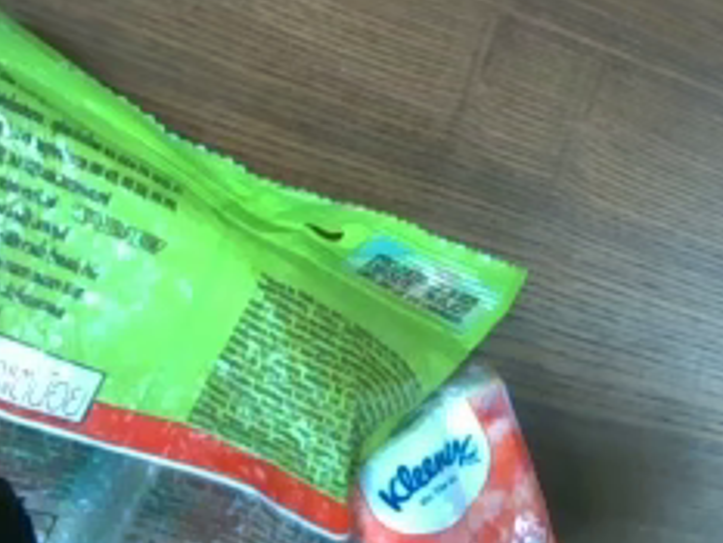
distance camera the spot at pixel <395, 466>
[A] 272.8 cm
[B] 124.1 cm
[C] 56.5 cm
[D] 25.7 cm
[D]
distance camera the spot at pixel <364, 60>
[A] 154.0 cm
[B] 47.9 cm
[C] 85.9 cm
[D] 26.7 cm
[D]
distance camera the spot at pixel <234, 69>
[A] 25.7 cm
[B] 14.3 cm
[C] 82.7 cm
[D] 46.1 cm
[A]
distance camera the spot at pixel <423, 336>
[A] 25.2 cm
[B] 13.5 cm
[A]
